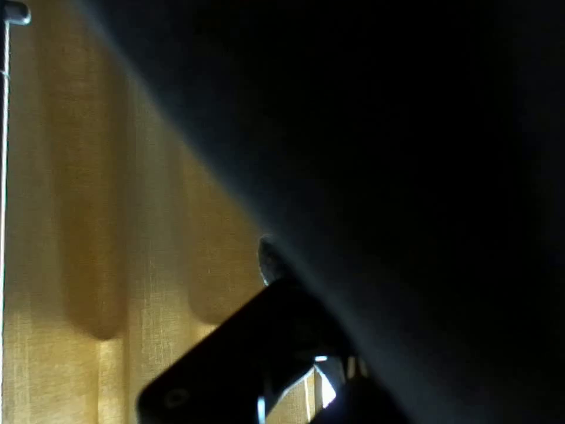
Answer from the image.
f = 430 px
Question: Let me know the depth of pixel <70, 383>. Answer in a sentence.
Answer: The camera is separated from pixel <70, 383> by 86.3 centimeters.

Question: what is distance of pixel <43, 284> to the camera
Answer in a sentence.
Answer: From the viewpoint of this photo, pixel <43, 284> is 86.1 centimeters away.

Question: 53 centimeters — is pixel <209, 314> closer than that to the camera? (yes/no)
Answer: no

